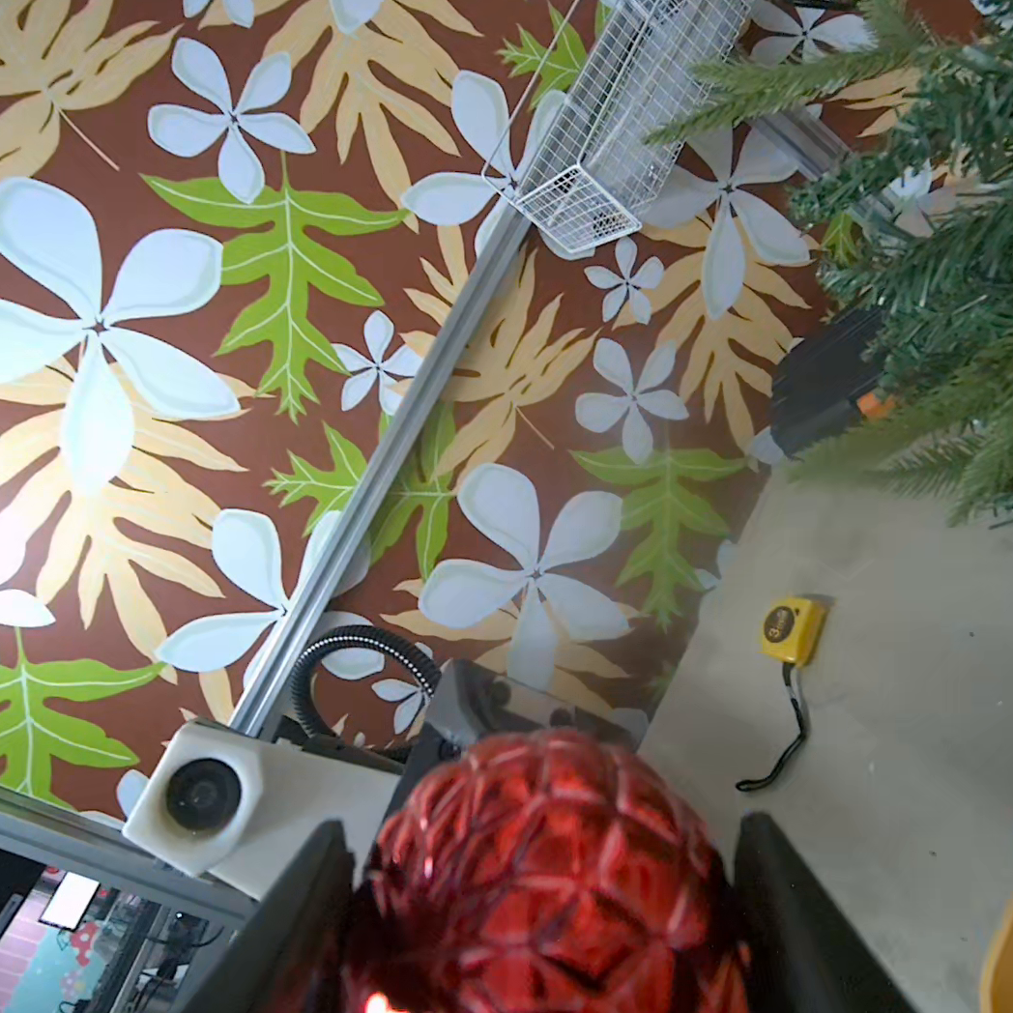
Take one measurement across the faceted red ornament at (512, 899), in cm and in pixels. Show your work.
True size ≈ 4.5 cm
Opposite edges: (355, 899), (730, 899)
Apparent size = 730 − 355 = 375 px
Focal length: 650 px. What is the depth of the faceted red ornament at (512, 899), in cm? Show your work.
Depth = focal length × true size / apparent size = 650 × 4.5 / 375 = 7.8 cm
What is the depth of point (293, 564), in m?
0.685
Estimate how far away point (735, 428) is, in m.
0.833
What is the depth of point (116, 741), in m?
0.649
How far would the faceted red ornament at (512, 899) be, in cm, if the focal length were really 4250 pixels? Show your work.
Depth = focal length × true size / apparent size = 4250 × 4.5 / 375 = 51.0 cm
